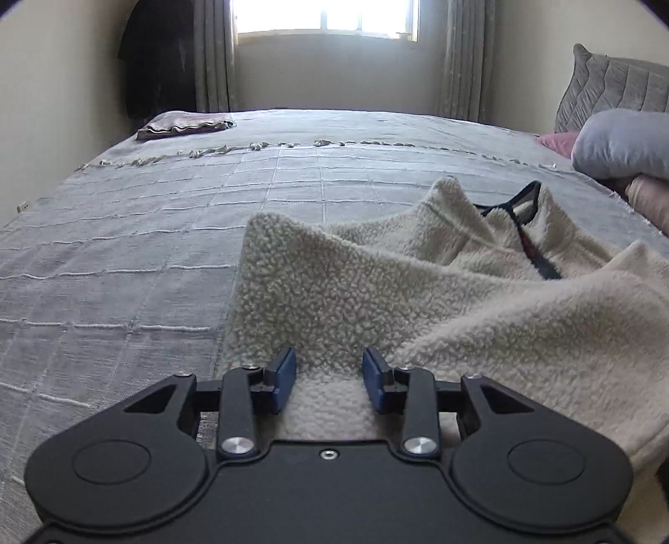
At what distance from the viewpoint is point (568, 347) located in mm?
145

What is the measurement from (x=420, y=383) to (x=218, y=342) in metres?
0.141

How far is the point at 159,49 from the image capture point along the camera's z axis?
1275 millimetres

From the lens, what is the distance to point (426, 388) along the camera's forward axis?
3.49 inches

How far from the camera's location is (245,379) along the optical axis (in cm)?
9.5

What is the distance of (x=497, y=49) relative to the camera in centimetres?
160.9

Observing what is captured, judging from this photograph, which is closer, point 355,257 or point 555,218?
point 355,257

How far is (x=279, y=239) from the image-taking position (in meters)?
0.186

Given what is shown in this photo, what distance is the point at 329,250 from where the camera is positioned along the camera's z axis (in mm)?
189

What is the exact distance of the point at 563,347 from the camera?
0.146 metres

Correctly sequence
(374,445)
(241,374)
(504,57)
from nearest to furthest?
(374,445) → (241,374) → (504,57)

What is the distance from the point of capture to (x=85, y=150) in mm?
1184

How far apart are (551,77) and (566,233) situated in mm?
1883

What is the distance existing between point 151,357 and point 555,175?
905 mm

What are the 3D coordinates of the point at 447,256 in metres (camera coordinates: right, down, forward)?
(0.104, -0.023, 0.255)

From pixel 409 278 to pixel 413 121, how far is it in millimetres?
1015

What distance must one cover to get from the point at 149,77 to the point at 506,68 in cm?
248.1

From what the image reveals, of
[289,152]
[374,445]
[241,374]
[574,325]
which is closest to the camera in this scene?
[374,445]

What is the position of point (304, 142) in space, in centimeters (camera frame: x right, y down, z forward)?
(-5.1, -30.9, 63.0)

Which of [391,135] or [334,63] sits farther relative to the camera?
[334,63]

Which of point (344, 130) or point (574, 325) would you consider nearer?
point (574, 325)

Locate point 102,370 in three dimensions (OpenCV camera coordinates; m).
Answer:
(-0.151, 0.059, 0.161)

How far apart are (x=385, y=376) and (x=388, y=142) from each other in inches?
26.24
